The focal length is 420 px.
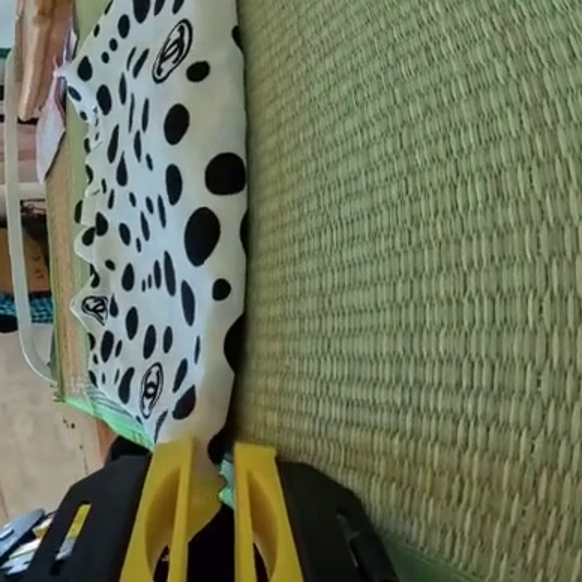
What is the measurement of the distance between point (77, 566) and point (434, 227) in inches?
5.18

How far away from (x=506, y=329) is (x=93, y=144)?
1.395 feet

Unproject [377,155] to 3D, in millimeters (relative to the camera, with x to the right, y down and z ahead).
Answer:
(31, -50, 155)

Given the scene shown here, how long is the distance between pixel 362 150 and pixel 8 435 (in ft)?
10.930

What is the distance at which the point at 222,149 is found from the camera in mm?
222

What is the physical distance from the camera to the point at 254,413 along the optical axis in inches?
8.09

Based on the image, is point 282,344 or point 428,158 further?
point 282,344

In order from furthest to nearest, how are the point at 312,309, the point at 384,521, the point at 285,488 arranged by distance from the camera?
the point at 312,309
the point at 384,521
the point at 285,488

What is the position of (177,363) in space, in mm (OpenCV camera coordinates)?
(-71, 44, 258)

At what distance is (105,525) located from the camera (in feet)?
0.237

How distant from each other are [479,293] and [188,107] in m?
0.180

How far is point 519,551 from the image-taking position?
0.293 ft

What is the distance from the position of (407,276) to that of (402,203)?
25 millimetres

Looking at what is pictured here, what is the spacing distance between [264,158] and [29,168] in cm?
216.8

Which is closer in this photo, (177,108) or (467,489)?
(467,489)

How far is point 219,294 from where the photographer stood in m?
0.211

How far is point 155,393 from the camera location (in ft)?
0.924

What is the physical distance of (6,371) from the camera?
2.580 meters

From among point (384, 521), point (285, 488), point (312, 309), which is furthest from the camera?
point (312, 309)

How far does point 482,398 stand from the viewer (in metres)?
0.110

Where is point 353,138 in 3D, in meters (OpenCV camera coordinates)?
(0.025, -0.060, 0.166)

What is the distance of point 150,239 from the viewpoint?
1.027ft
